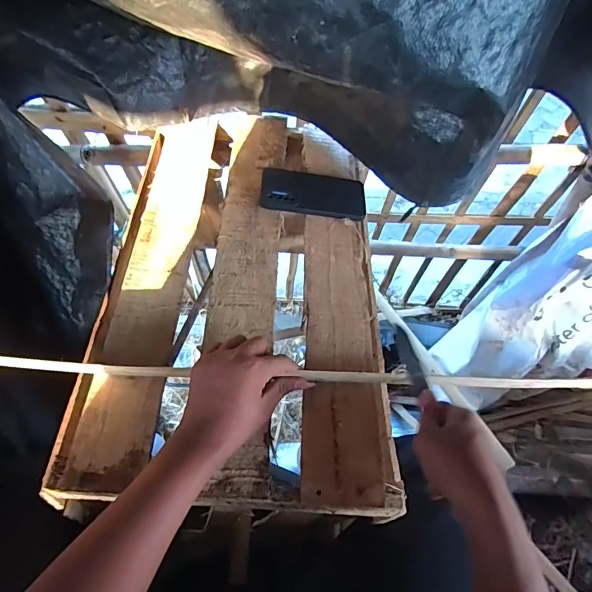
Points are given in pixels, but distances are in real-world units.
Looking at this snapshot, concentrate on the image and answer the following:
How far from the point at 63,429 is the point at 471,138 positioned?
1.899 ft

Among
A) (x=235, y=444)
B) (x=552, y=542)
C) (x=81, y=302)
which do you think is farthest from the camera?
(x=552, y=542)

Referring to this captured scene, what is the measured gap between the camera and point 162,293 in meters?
0.539

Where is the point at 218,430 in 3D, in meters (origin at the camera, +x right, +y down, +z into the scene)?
(-0.073, 0.125, 0.401)

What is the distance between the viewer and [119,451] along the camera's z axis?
0.423 metres

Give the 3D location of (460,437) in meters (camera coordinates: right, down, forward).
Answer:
(0.150, 0.130, 0.393)

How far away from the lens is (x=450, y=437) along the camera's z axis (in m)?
0.395

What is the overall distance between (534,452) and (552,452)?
37 millimetres

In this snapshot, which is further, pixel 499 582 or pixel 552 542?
pixel 552 542

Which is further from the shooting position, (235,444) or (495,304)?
(495,304)

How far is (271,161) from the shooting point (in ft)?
2.254

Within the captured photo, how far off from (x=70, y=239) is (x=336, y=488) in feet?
1.929

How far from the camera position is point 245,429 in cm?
42.0

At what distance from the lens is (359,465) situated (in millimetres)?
438

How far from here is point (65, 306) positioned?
0.775m

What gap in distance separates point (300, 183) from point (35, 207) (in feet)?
1.389

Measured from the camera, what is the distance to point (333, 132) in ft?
2.310

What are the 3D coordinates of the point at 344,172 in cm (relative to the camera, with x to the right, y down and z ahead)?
(7.8, -20.1, 69.7)

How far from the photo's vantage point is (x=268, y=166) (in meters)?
0.680

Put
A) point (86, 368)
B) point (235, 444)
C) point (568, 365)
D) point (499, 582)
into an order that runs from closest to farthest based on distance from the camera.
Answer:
point (499, 582), point (235, 444), point (86, 368), point (568, 365)

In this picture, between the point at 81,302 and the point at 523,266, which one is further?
the point at 523,266

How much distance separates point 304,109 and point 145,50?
0.254 m

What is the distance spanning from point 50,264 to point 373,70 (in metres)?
0.607
